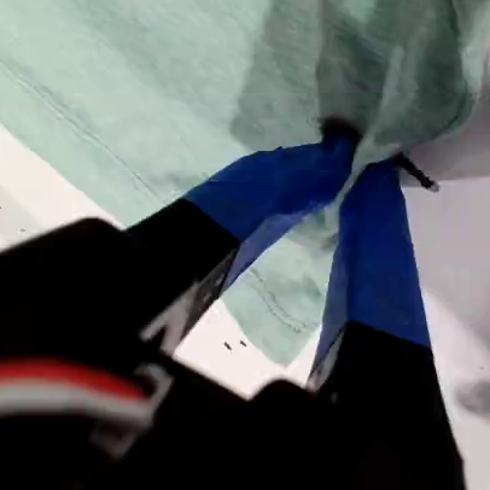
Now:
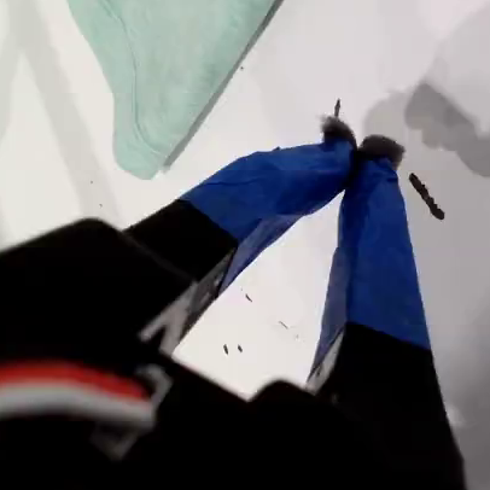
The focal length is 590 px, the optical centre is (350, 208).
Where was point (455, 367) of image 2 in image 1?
[482, 329]
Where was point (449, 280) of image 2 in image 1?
[457, 252]
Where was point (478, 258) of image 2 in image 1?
[482, 227]
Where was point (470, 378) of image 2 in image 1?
out of view
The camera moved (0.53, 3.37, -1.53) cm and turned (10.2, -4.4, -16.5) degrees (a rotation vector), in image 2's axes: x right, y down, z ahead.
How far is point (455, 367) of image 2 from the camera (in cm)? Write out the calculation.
In image 1: (482, 329)
Lens distortion: small
Without the rotation = (482, 329) rotated by (-10.2, 4.4, 16.5) degrees = (480, 489)
Shift in y = 489 − 367 = 122 px
Pixels from centre = 489 − 208 = 281 px
Depth = (focal length × move down − pixels from centre × move ahead) / shift = (590 × 3.37 − 281 × (-1.53)) / 122 = (1988.3 − (-429.93)) / 122 = 2418.23 / 122 = 19.8 cm
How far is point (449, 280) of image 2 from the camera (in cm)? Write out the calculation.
In image 1: (457, 252)
Lens distortion: small
Without the rotation = (457, 252) rotated by (-10.2, 4.4, 16.5) degrees = (475, 398)
Shift in y = 398 − 280 = 118 px
Pixels from centre = 398 − 208 = 190 px
Depth = (focal length × move down − pixels from centre × move ahead) / shift = (590 × 3.37 − 190 × (-1.53)) / 118 = (1988.3 − (-290.7)) / 118 = 2279 / 118 = 19.3 cm
